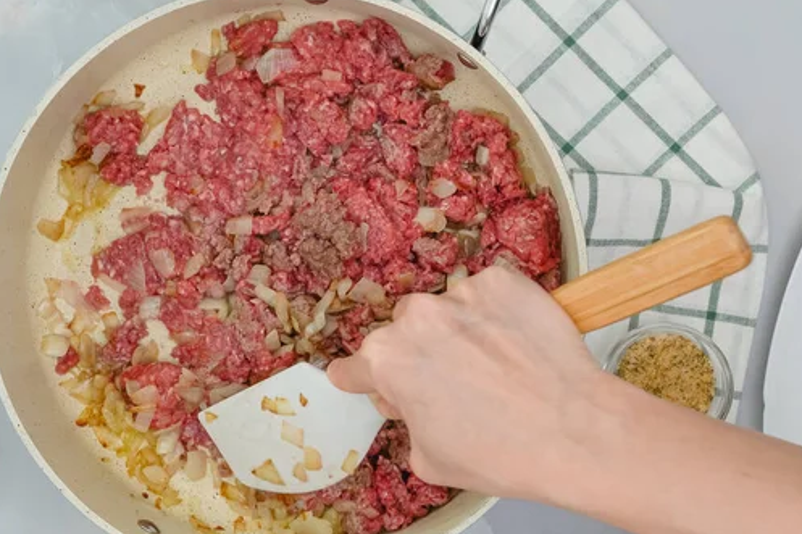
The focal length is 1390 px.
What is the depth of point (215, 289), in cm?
72.4
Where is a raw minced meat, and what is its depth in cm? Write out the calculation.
Position in the image: (309, 226)
Opposite edges: (154, 425), (444, 62)
Span in pixels = √((444 − 154)² + (425 − 62)²) = 465 px
True span ≈ 24.1 cm
Distance from the camera = focal length × true span ÷ span in pixels = 1390 × 24.1 ÷ 465 = 72.0 cm
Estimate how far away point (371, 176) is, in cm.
71.8
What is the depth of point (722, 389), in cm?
72.7
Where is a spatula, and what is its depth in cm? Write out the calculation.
Position in the image: (344, 425)
Opposite edges: (228, 458), (741, 236)
Span in pixels = √((741 − 228)² + (458 − 236)²) = 559 px
True span ≈ 27.8 cm
Distance from the camera = focal length × true span ÷ span in pixels = 1390 × 27.8 ÷ 559 = 69.1 cm
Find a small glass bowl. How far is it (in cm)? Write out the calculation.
Position in the image: (702, 342)
Opposite edges: (626, 334), (735, 389)
Span in pixels = √((735 − 626)² + (389 − 334)²) = 122 px
True span ≈ 6.4 cm
Distance from the camera = focal length × true span ÷ span in pixels = 1390 × 6.4 ÷ 122 = 72.9 cm
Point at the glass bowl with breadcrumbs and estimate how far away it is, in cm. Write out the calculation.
Position in the image: (675, 367)
Opposite edges: (617, 344), (733, 392)
Span in pixels = √((733 − 617)² + (392 − 344)²) = 126 px
True span ≈ 6.6 cm
Distance from the camera = focal length × true span ÷ span in pixels = 1390 × 6.6 ÷ 126 = 72.8 cm
